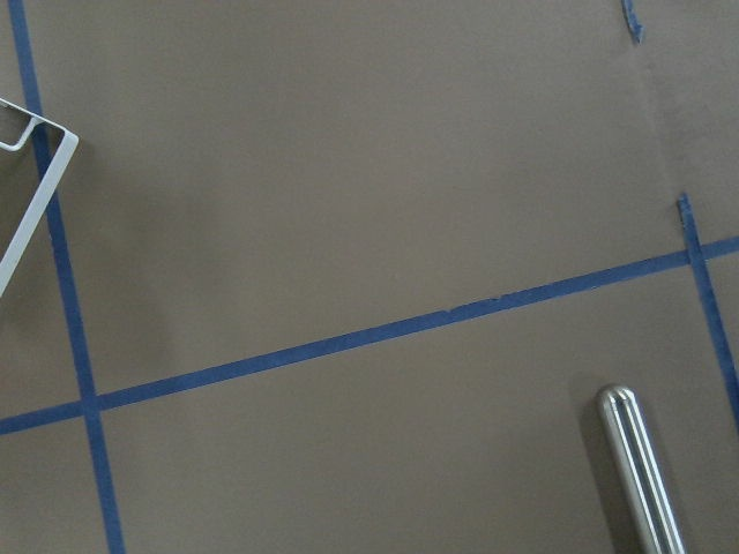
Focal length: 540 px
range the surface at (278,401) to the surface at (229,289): 0.08 m
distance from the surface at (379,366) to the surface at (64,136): 0.25 m
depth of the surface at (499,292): 0.35 m
